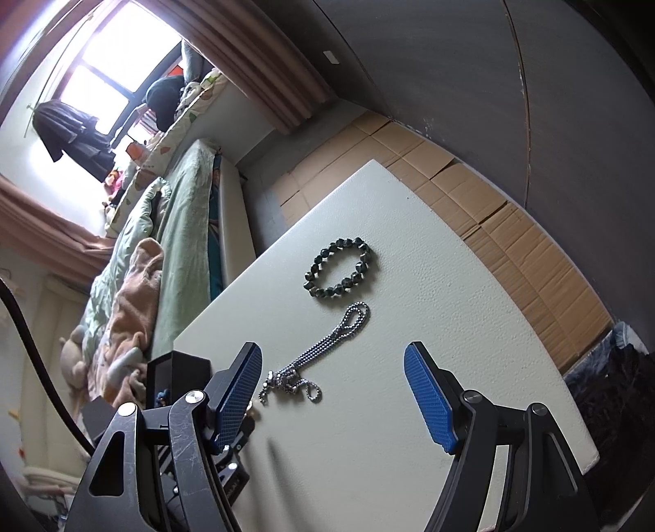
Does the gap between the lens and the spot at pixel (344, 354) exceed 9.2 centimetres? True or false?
true
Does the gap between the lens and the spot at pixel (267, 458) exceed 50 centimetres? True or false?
false
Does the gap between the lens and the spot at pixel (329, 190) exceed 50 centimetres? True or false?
true
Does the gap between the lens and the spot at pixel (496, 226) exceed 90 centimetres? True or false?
false
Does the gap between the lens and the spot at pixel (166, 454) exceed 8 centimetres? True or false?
true
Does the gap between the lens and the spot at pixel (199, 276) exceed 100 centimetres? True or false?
false
